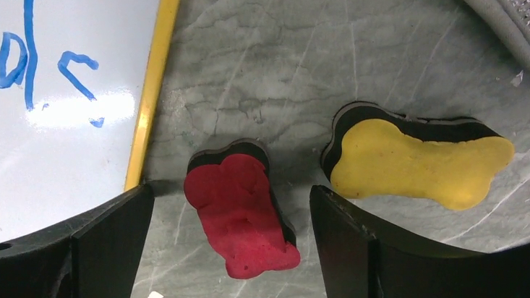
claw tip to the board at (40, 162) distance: 0.086 meters
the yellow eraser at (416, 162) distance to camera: 0.126 meters
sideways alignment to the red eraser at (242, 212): Right: 0.005 meters
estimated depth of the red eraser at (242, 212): 0.131 meters
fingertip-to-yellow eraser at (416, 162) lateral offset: Right: 0.076 meters
